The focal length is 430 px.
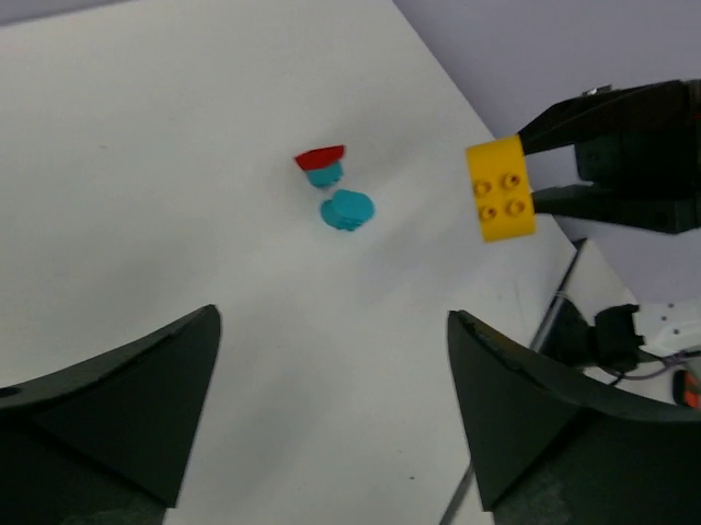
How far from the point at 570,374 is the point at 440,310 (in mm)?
525

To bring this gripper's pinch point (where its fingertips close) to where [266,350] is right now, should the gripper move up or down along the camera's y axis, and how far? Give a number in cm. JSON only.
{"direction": "down", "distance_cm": 7.2}

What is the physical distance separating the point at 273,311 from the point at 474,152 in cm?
28.6

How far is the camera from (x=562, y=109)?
0.918ft

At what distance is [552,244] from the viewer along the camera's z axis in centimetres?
82.3

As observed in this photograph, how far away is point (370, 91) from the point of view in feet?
2.186

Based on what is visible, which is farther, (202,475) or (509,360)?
(202,475)

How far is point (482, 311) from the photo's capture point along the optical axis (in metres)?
0.652

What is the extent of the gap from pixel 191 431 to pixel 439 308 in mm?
510

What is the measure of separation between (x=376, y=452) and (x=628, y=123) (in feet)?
1.318

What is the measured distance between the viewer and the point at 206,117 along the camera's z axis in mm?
493

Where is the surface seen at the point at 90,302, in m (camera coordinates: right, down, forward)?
(-0.227, 0.033, 0.374)

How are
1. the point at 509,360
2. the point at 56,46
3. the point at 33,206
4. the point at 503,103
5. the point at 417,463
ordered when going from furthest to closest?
1. the point at 503,103
2. the point at 417,463
3. the point at 56,46
4. the point at 33,206
5. the point at 509,360

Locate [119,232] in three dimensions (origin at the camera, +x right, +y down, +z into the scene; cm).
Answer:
(-21.8, -3.1, 40.5)

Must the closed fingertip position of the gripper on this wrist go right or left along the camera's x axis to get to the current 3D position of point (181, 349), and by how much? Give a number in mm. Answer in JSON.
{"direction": "left", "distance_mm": 40}

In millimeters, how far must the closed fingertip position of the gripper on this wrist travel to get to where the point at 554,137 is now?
189

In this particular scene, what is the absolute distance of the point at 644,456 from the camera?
51 millimetres

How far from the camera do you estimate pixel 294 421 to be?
1.447ft

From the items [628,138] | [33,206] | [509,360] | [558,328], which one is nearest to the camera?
[509,360]

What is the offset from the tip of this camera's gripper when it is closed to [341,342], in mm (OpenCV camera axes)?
(-3, 73, 350)

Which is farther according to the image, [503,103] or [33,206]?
[503,103]

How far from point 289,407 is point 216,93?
37.3 centimetres

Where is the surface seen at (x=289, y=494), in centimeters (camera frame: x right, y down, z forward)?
(-5.8, 22.5, 41.7)

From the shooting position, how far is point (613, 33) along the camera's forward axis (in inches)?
25.60

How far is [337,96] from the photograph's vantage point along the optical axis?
2.043 ft

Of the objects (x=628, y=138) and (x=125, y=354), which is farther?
(x=628, y=138)

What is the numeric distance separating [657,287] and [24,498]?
3.376ft
